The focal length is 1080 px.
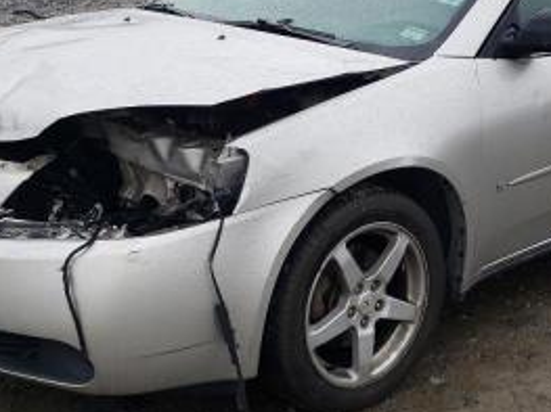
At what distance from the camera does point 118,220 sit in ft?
9.84

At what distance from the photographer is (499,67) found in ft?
11.7

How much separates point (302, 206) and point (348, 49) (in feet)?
2.45

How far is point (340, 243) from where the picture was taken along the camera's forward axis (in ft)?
10.4

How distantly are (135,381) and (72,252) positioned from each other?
393mm

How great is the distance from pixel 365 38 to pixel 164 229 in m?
1.12

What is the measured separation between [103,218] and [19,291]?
0.29m

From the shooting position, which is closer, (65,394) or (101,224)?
(101,224)

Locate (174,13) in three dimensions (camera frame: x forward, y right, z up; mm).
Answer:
(4329, -400, 770)

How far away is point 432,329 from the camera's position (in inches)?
139

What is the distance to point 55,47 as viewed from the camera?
3609 millimetres

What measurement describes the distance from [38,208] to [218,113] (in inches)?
22.5

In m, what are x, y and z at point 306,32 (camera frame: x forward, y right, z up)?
(3.75, 0.11, 0.60)

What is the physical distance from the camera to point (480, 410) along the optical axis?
3.39m

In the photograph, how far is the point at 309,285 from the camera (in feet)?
10.2

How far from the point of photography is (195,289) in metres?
2.90

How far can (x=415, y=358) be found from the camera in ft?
11.5

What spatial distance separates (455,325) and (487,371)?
383 millimetres

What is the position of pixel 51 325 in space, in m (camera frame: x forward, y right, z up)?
(2.90, -0.58, -0.31)
